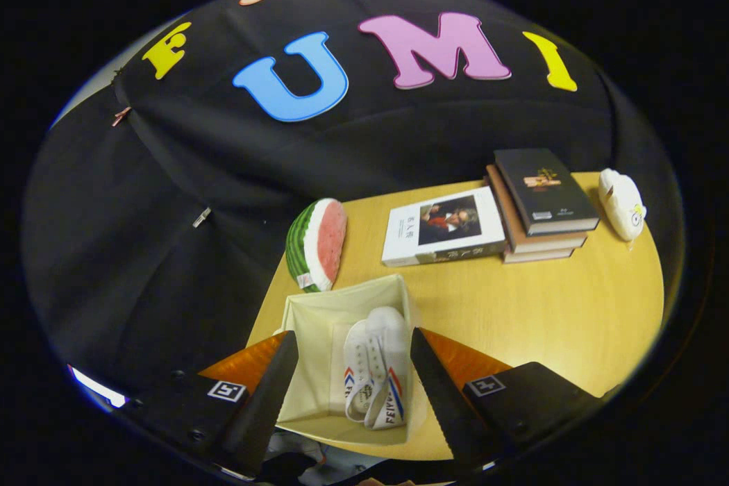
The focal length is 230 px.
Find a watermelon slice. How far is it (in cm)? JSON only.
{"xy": [316, 235], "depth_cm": 57.0}
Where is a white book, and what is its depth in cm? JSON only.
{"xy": [446, 228], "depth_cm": 48.9}
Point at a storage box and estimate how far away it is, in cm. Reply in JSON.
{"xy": [322, 313], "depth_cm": 43.6}
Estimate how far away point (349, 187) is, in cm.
84.4
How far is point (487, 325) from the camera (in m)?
0.36
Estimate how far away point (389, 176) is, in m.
0.78
